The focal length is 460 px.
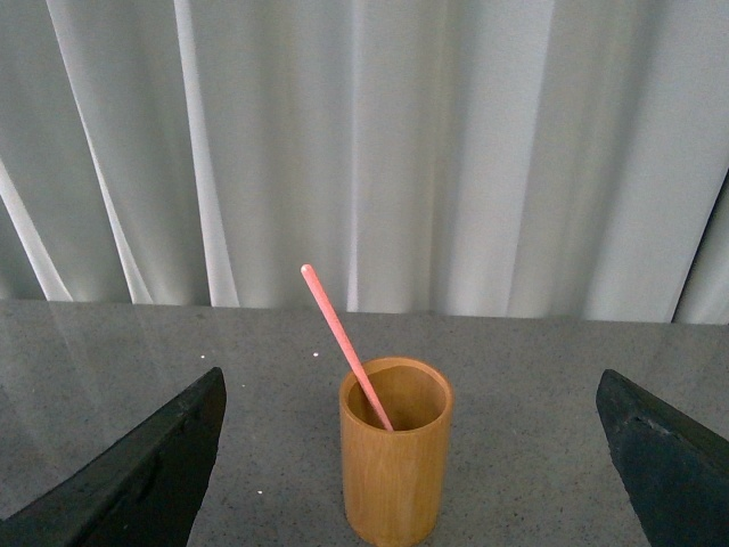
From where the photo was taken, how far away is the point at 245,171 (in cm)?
54.9

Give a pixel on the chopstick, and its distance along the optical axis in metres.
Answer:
(343, 335), 0.333 metres

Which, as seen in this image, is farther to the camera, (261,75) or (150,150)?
(150,150)

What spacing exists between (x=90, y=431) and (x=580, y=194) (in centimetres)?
61.8

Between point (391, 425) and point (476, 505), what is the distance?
118 millimetres

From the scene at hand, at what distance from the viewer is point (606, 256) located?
60.3cm

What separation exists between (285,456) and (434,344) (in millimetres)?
239

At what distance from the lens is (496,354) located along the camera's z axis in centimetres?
56.4

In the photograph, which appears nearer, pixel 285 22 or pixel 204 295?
pixel 285 22

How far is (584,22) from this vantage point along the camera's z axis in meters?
0.458

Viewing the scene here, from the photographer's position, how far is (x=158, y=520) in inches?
2.92

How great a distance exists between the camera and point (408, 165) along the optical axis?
541 millimetres

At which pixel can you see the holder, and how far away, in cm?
(393, 480), 31.1 cm

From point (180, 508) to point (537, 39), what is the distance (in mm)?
515

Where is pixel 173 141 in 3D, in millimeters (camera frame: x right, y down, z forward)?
(-246, -177, 577)

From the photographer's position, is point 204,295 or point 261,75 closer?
point 261,75

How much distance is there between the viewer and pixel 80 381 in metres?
0.531

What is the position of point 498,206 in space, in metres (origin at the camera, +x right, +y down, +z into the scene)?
(0.162, -0.089, 0.554)

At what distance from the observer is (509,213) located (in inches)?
21.84
